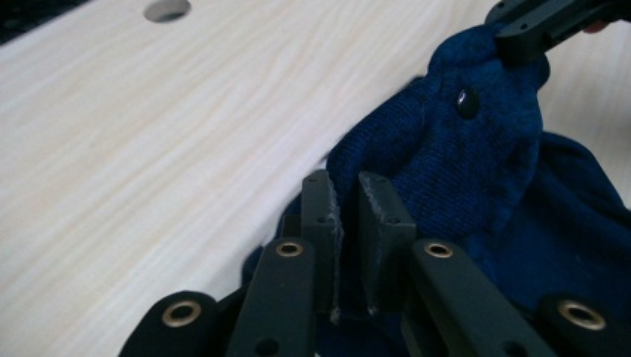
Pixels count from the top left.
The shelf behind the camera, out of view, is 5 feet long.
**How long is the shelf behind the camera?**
5 feet

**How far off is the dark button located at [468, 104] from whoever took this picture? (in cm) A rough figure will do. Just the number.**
12

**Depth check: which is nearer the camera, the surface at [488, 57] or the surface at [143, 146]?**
surface at [488, 57]

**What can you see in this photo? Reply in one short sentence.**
A dark blue piece of fabric with a button, a pale wood-grain surface and black gripper parts.

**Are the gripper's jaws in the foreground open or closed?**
Slightly open

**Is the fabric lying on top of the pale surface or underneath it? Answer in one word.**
On

